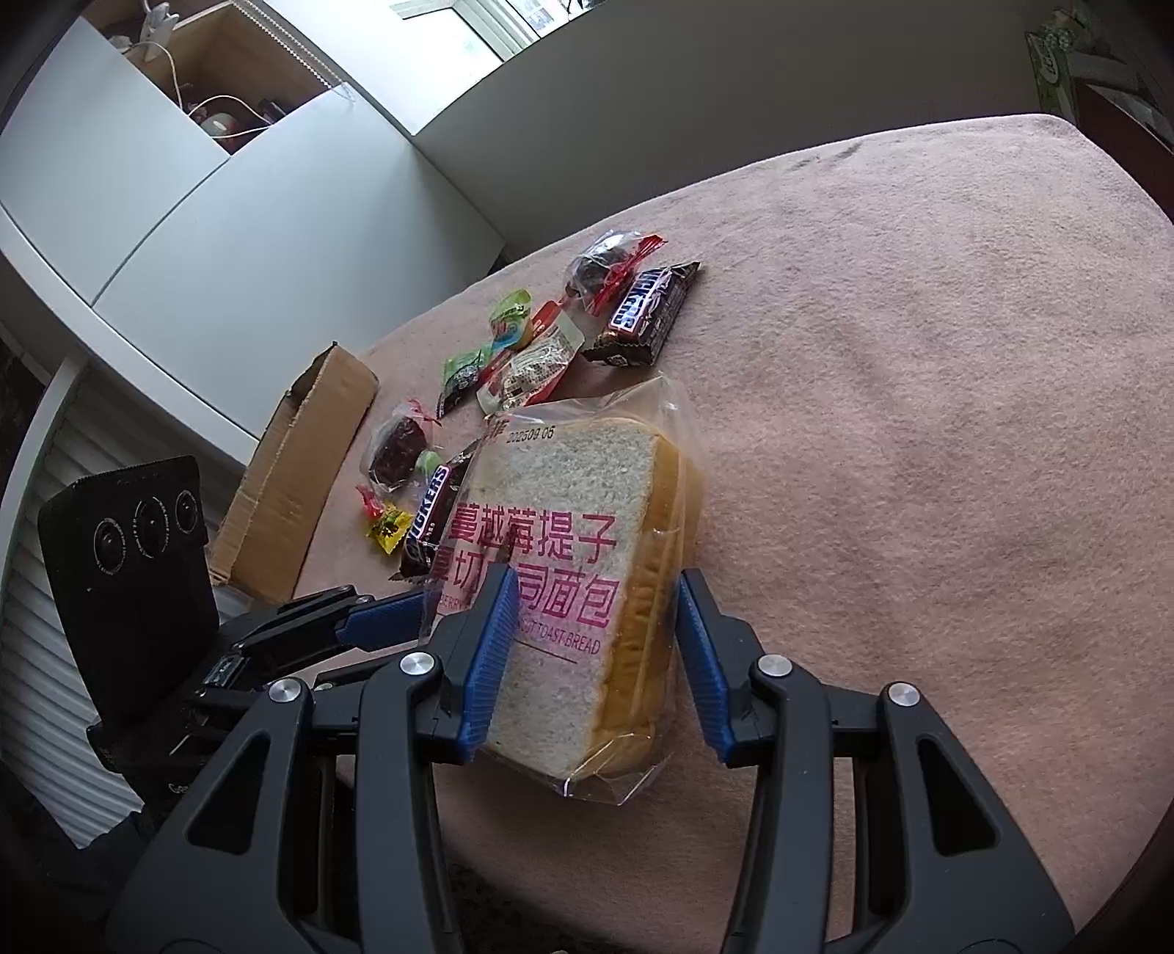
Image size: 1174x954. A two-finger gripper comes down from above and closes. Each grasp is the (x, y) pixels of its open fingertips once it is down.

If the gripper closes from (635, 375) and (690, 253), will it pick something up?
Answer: Yes

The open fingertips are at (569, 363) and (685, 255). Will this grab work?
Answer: Yes

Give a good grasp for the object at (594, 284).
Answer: [[572, 342], [690, 241]]

